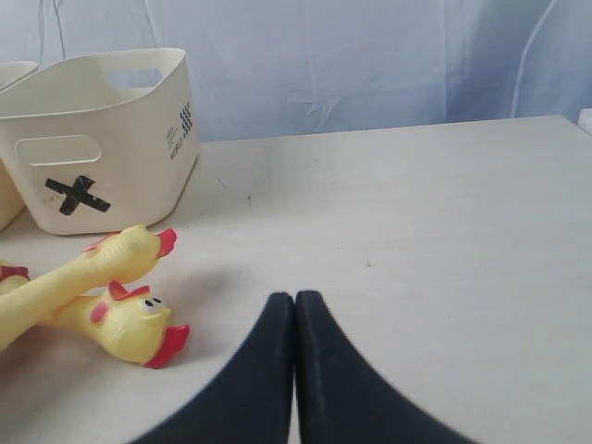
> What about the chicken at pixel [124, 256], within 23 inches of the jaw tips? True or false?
true
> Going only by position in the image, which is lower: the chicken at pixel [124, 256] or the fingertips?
the fingertips
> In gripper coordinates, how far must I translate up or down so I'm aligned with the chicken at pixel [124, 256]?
3.6 inches down
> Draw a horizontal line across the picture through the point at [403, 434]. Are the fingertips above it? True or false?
true
